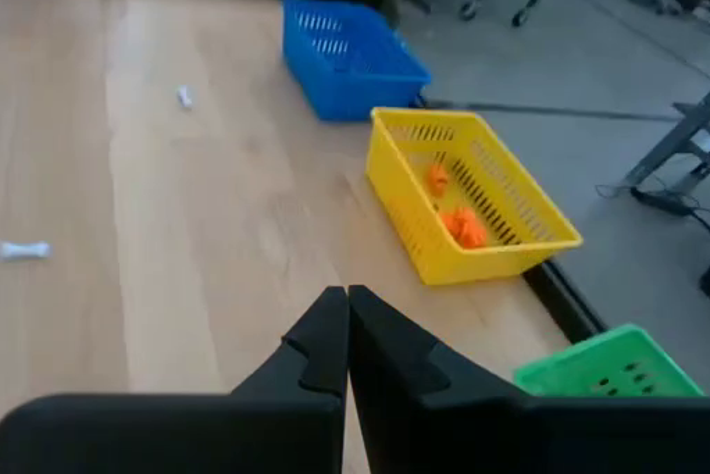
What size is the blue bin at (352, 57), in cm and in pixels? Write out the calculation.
Real size: about 14.0 cm
Edges: (285, 59), (417, 59)
Apparent size = 417 - 285 = 132 px
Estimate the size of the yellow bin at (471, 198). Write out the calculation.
Real size: about 15.4 cm
Edges: (422, 109), (509, 275)
Apparent size = sqrt((509 - 422)^2 + (275 - 109)^2) = 187 px
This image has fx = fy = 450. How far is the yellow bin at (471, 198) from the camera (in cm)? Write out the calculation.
Distance from the camera = focal length * real size / apparent size = 450 * 15.4 / 187 = 37.1 cm
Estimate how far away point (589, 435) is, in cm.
3.5
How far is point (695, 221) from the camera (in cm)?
223.8
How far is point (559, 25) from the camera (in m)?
3.911
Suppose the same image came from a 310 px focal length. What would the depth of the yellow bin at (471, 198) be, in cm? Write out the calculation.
Distance from the camera = focal length * real size / apparent size = 310 * 15.4 / 187 = 25.5 cm
